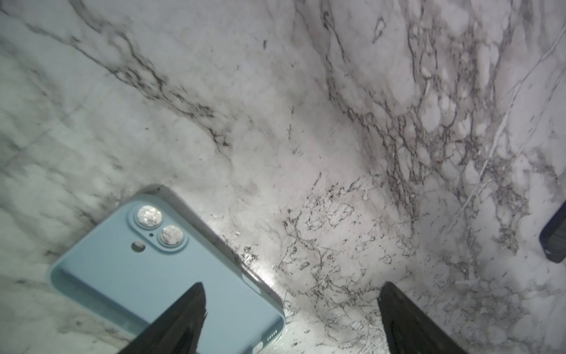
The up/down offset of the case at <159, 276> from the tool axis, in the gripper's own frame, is 3 centimetres down.
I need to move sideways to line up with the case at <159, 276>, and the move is 9 centimetres to the left.
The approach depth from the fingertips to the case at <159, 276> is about 3 centimetres.
